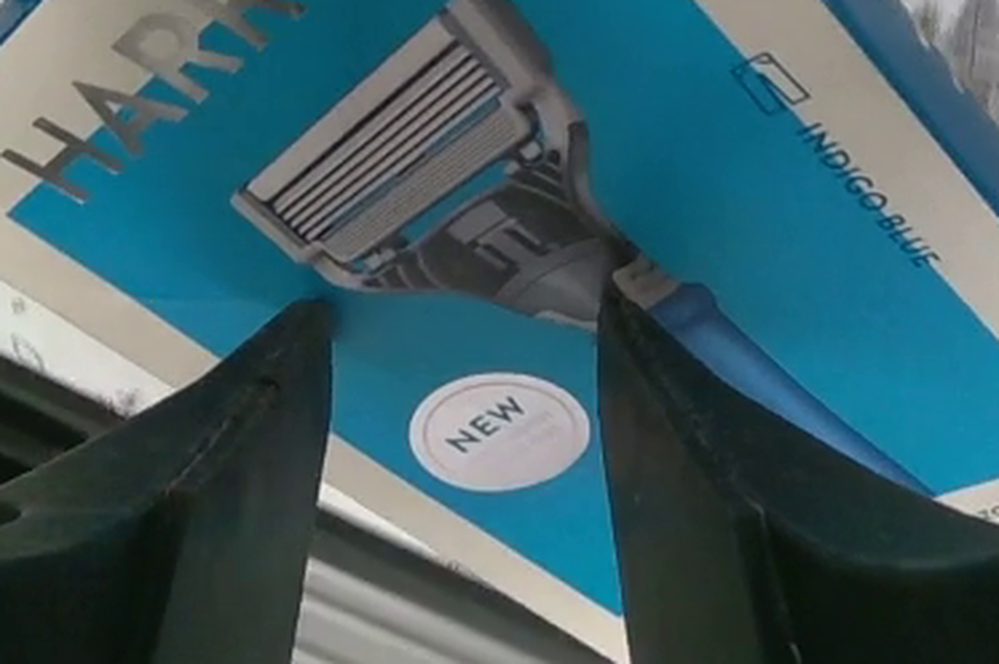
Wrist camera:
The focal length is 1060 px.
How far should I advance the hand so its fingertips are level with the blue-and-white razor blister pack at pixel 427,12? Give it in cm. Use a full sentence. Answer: Moving straight along its axis, the tool tip reaches the level of the blue-and-white razor blister pack at pixel 427,12 after 0.6cm.
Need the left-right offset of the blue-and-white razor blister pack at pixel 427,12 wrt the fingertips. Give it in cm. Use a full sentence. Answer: The left-right offset of the blue-and-white razor blister pack at pixel 427,12 with respect to the end effector is 0.4cm left.
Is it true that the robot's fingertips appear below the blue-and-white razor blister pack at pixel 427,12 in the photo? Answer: Yes.
